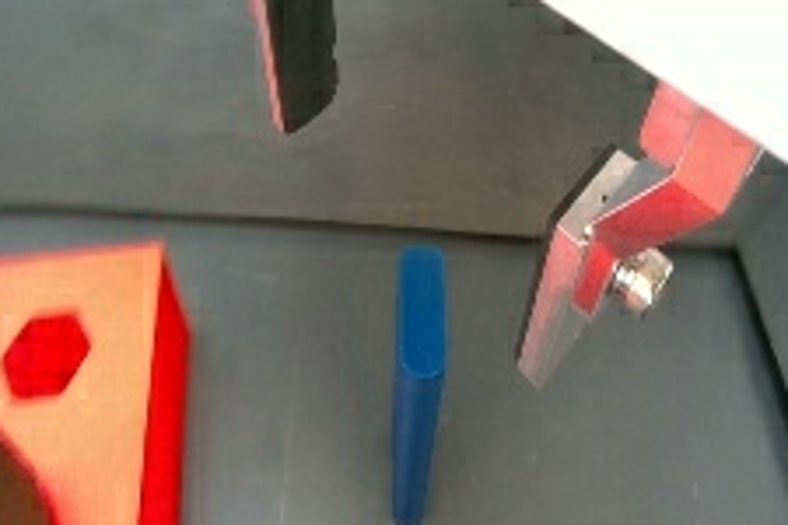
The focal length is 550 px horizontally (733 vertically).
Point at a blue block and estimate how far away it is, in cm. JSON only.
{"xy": [422, 330], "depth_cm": 17.3}
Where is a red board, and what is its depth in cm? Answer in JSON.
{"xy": [103, 425], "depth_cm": 21.1}
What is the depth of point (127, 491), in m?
0.199
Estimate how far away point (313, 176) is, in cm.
31.3
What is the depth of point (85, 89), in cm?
30.6
